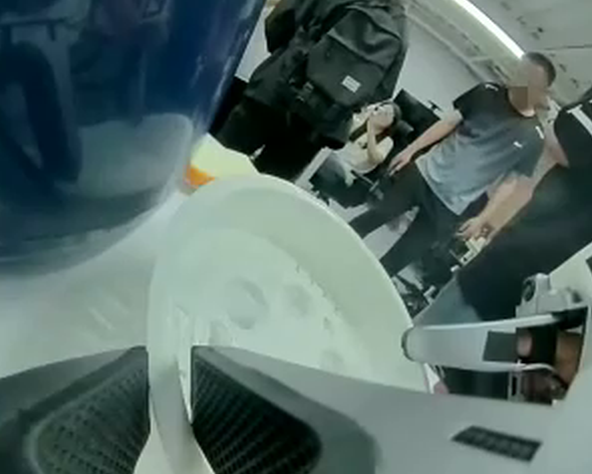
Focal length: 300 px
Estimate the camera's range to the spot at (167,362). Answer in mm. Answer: 101 millimeters.
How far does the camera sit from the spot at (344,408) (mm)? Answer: 78 millimeters.
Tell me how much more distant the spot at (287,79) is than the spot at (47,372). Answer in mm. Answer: 894 millimeters.
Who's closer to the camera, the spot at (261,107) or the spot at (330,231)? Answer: The spot at (330,231).
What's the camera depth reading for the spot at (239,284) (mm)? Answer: 176 millimeters.
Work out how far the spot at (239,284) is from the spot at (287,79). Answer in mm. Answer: 956 millimeters.
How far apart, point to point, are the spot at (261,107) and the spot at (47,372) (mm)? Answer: 1148 millimeters.
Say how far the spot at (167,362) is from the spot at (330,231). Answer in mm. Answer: 141 millimeters.
